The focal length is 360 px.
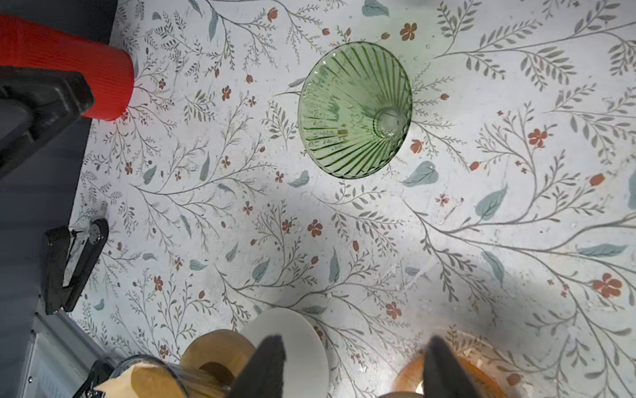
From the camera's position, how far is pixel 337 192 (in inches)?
14.14

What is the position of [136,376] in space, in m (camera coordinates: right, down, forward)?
(-0.111, 0.101, 0.252)

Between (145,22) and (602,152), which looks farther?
(145,22)

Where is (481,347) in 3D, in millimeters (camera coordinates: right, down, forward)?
(130, 108, 289)

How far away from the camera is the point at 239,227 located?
1.419ft

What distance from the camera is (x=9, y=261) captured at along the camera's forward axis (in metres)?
0.634

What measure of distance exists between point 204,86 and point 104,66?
16.3 cm

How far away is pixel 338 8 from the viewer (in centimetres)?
35.5

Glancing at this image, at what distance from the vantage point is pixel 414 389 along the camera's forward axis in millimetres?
311

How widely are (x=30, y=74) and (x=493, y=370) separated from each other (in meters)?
0.325

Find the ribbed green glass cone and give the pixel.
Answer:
[353, 110]

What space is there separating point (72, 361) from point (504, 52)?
0.712 meters

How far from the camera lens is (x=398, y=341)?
327 millimetres

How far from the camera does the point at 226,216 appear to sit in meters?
0.445

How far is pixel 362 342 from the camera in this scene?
348mm

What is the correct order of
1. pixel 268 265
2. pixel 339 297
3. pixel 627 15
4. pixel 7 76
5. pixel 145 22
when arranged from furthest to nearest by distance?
pixel 145 22, pixel 268 265, pixel 339 297, pixel 627 15, pixel 7 76

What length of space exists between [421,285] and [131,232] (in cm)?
41.9

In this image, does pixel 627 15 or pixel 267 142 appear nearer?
pixel 627 15
